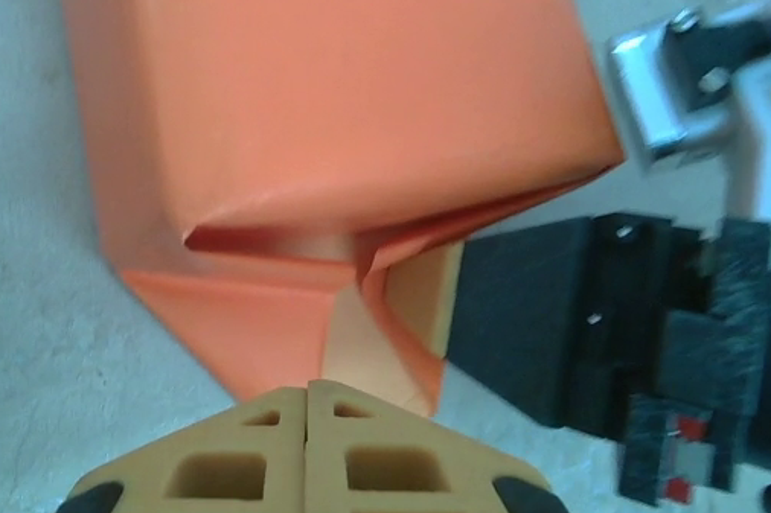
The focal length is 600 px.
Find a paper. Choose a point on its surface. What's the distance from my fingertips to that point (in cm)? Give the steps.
Where the fingertips would meet: at (305, 410), depth ≈ 9.4 cm
Paper: at (307, 32), depth ≈ 13.4 cm
Ahead = object depth − fingertip depth = 13.4 − 9.4 = 4.0 cm
Right of the fingertips ≈ 0.1 cm
Down from the fingertips ≈ -7.1 cm
Distance = √(ahead² + right² + down²) = √(4.0² + 0.1² + (-7.1)²) = 8.1 cm
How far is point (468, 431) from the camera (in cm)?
21.4
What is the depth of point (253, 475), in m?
0.072
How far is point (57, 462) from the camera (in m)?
0.153
